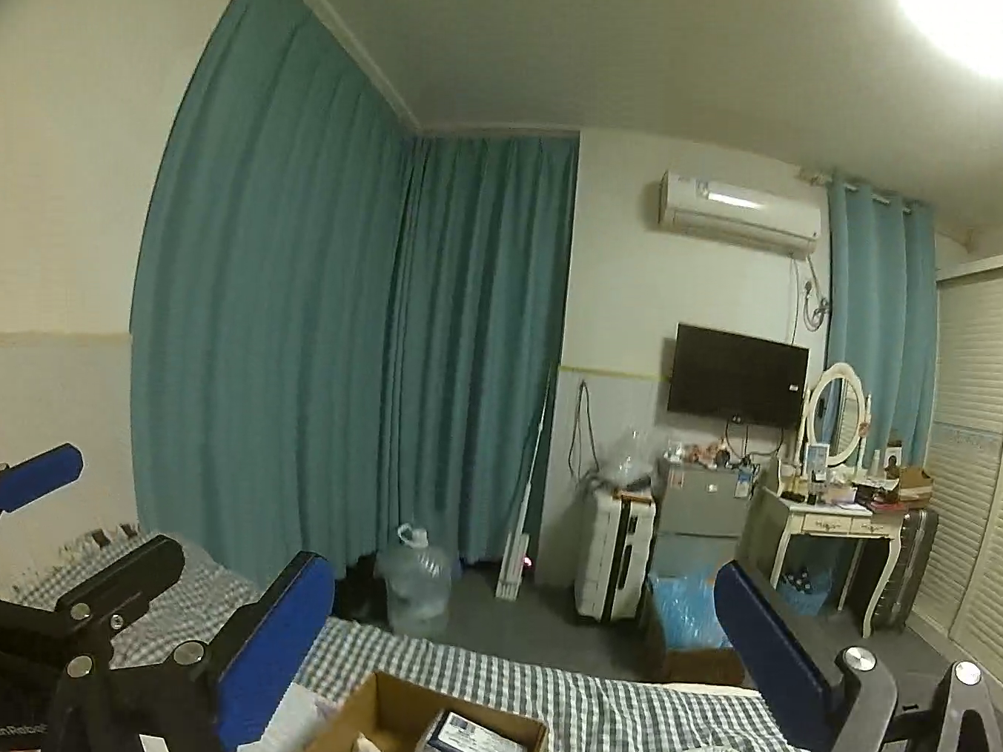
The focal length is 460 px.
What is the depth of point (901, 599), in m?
1.645
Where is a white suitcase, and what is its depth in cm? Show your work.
Location: (620, 527)
Opposite edges: (581, 552), (646, 562)
Apparent span = √((646 − 581)² + (562 − 552)²) = 66 px
True span ≈ 28.2 cm
Depth = focal length × true span ÷ apparent span = 460 × 28.2 ÷ 66 = 196.5 cm
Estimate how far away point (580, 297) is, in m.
2.200
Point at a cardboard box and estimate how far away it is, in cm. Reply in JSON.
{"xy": [388, 707], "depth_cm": 47.7}
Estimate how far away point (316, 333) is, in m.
1.664
